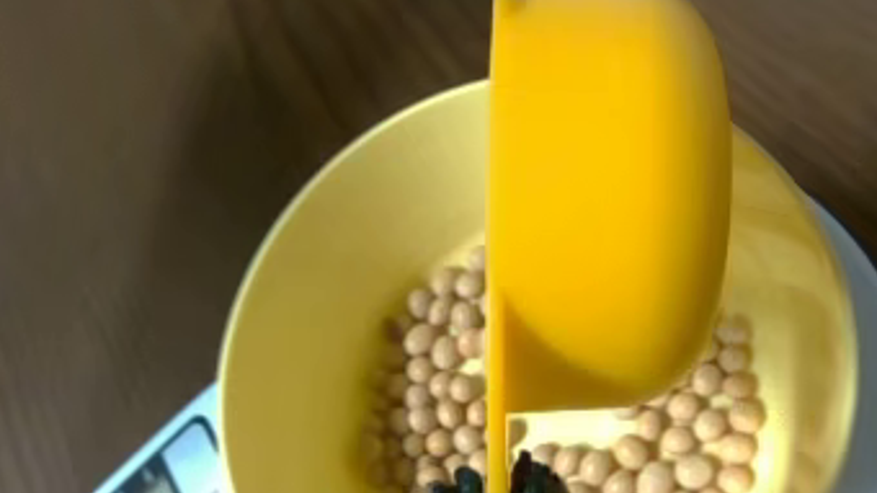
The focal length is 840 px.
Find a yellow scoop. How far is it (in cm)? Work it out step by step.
Pixel: (607, 231)
Endpoints: (488, 243), (725, 247)
Span in pixels = √((725 - 488)² + (247 - 243)²) = 237 px
Real span ≈ 2.9 cm
Depth = focal length · real span / span in pixels = 840 · 2.9 / 237 = 10.3 cm
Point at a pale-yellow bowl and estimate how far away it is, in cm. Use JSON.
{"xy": [385, 218], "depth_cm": 19.3}
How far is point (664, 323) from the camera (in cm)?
9.8
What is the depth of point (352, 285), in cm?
19.3
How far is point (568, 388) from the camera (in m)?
0.098
